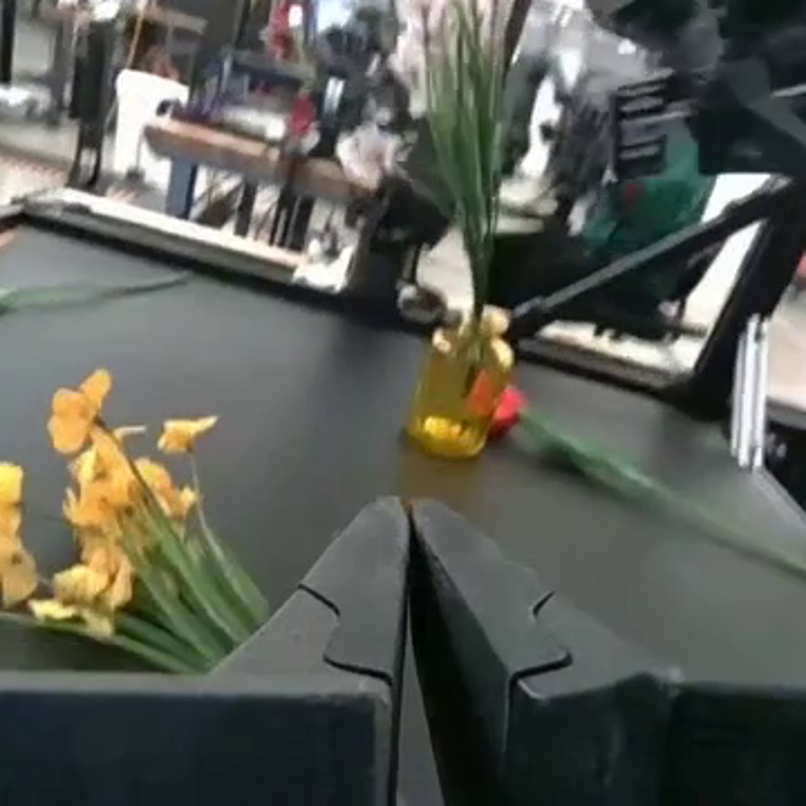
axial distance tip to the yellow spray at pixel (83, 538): 17.9 cm.
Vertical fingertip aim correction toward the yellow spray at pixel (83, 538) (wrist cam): Down.
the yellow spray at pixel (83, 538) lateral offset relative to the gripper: Left: 12.4 cm.
